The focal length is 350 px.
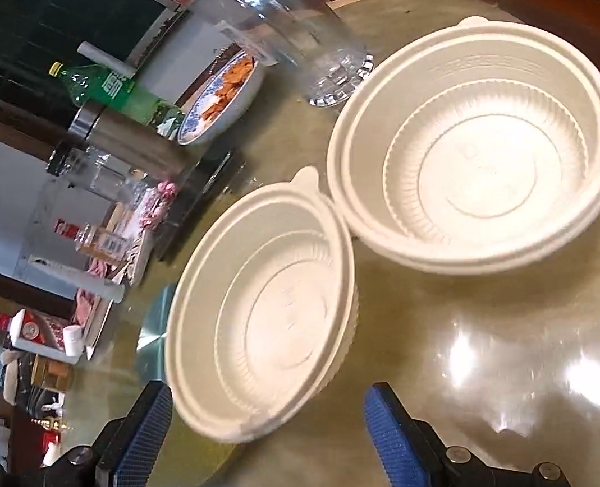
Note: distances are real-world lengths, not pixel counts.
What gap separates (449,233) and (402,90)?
0.276 ft

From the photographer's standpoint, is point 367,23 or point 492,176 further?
point 367,23

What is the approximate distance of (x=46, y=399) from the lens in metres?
0.61

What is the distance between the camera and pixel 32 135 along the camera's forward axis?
48.85 inches

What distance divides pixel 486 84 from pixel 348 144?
95mm

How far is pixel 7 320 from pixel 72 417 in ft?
0.81

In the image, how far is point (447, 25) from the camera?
27.5 cm

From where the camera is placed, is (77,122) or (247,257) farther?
(77,122)

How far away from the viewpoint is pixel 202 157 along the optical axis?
444 millimetres

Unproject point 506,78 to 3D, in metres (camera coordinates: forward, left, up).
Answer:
(0.153, -0.117, 0.097)

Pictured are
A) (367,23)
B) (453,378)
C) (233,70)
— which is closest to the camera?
(453,378)

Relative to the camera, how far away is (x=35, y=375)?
0.48 metres

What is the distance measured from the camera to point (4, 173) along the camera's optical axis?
1277mm

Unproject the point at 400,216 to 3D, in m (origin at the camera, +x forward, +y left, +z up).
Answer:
(0.168, -0.050, 0.014)

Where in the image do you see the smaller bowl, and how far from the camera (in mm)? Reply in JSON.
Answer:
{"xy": [262, 308], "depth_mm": 233}

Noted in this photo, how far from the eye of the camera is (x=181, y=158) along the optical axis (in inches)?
19.50

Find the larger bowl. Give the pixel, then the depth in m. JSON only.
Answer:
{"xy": [476, 145], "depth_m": 0.175}

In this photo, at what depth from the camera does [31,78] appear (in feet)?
3.86

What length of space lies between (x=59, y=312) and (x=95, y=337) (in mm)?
1504
